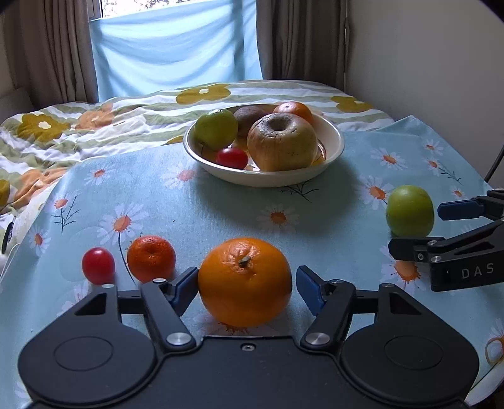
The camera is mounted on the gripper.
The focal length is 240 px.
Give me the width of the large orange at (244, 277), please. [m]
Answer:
0.052
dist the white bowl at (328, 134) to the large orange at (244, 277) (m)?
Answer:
0.247
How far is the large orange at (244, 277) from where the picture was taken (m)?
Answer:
0.118
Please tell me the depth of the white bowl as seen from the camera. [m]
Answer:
0.288
